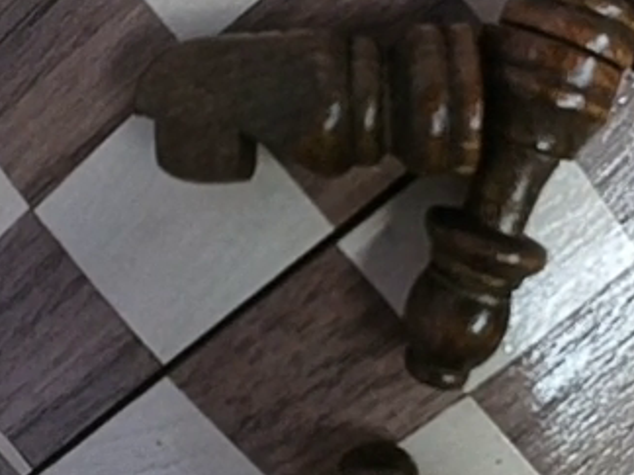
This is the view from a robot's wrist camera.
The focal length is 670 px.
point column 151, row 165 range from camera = 3 inches
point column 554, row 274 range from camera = 3 inches
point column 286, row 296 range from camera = 3 inches
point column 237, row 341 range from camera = 4 inches
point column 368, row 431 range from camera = 4 inches
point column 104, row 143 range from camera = 3 inches
